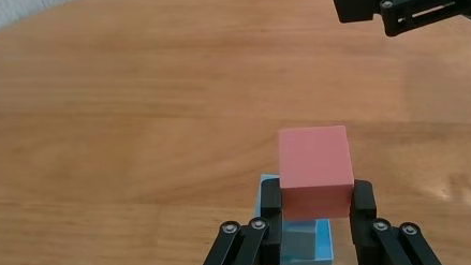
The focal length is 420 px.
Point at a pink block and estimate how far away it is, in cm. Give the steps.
Location: (318, 180)
Endpoints: (314, 128), (319, 218)
Size in pixels = √((319 − 314)² + (218 − 128)²) = 90 px
Physical size ≈ 4.0 cm
Distance = focal length × physical size / size in pixels = 420 × 4.0 / 90 = 18.7 cm
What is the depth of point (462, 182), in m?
0.277
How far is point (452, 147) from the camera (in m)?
0.297
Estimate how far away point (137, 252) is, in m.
0.251
